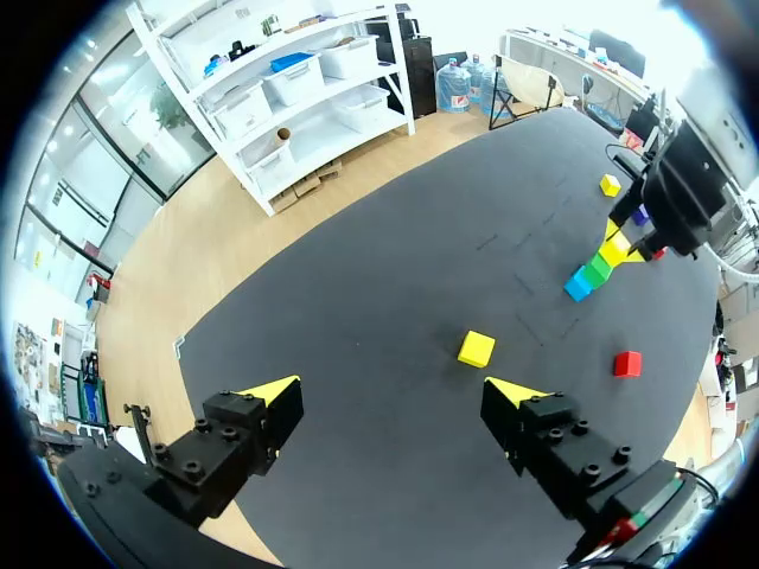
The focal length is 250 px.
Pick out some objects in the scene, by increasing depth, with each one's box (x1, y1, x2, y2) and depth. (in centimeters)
green cube: [582, 254, 612, 289], 22.2 cm
yellow cube: [458, 331, 496, 367], 24.4 cm
blue cube: [565, 267, 593, 302], 25.4 cm
white storage bin: [211, 79, 273, 140], 80.1 cm
white storage bin: [240, 133, 295, 193], 115.0 cm
white storage bin: [331, 84, 389, 133], 119.5 cm

